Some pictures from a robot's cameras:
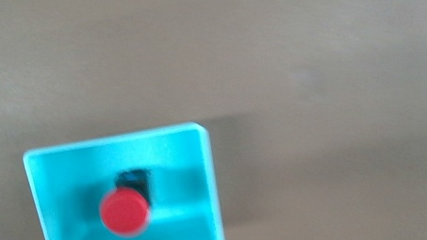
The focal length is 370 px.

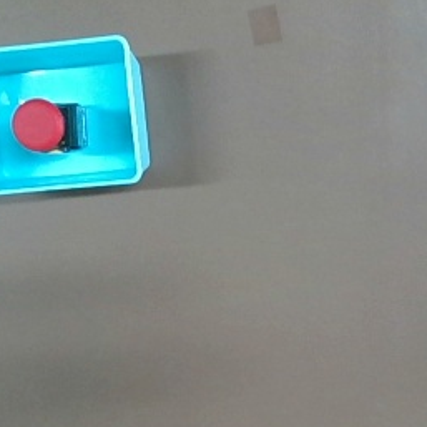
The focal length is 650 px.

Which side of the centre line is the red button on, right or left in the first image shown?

Left.

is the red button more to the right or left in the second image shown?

Left.

